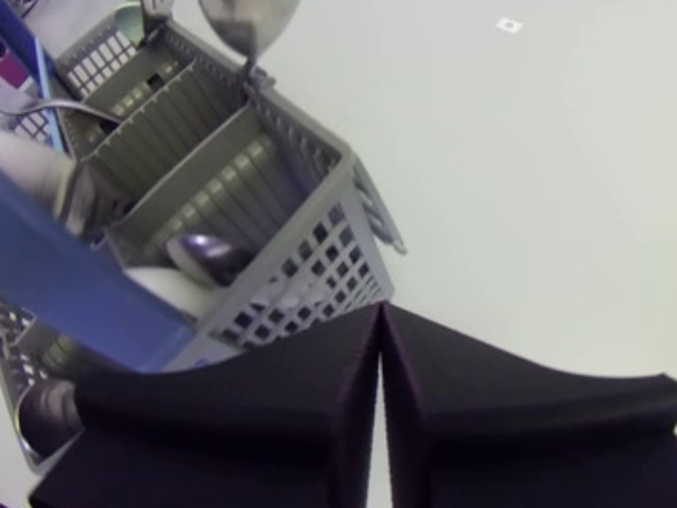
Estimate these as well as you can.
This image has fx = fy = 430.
point (x=354, y=120) observed depth = 11.0 inches
point (x=499, y=132) distance from lens = 9.7 inches
sensor-to-point (x=217, y=503) distance = 1.5 inches
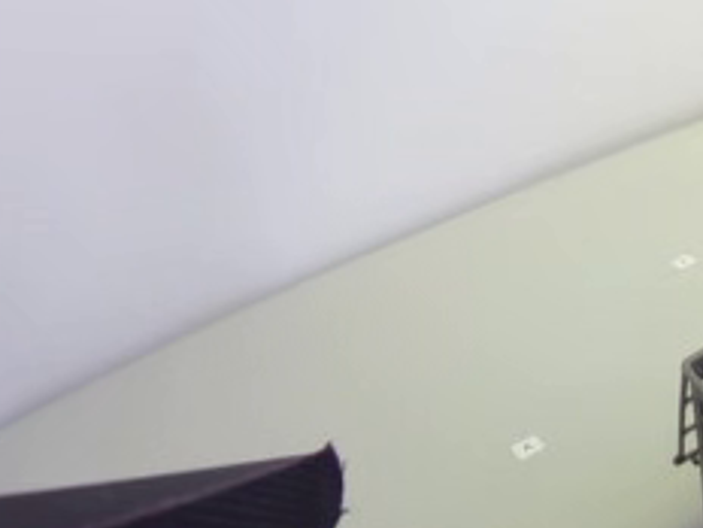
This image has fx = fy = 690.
point (x=580, y=423) observed depth = 16.5 inches
point (x=74, y=423) distance from lens = 26.4 inches
sensor-to-point (x=113, y=371) distance = 29.2 inches
